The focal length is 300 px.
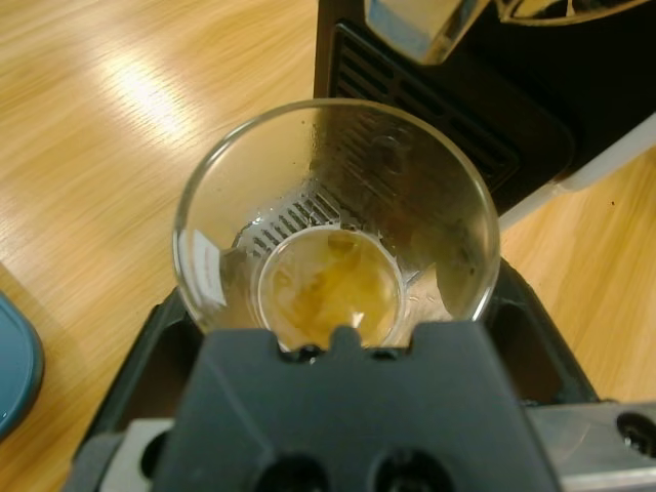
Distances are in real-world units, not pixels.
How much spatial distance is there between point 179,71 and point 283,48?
82 mm

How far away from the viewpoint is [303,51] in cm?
24.4

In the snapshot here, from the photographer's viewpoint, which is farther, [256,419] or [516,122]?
[516,122]

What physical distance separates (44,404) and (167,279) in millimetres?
76

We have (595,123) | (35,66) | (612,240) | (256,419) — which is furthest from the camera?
(612,240)

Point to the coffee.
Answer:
[328, 286]

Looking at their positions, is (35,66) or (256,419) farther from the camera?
(35,66)

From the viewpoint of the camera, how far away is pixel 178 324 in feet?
0.27

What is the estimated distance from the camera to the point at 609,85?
62 millimetres

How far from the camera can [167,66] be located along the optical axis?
215 mm

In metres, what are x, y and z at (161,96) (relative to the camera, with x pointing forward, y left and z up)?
(0.205, 0.117, 0.114)

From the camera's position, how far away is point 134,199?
177 mm

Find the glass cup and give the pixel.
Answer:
(336, 221)

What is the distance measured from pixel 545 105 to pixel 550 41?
1.4 centimetres

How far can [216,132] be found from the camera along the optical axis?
0.20 metres

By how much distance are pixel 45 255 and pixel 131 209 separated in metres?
0.05

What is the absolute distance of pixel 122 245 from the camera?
0.17 meters

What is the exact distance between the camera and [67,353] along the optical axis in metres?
0.14

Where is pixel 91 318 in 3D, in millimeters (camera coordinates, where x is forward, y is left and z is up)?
(151, 121, -26)
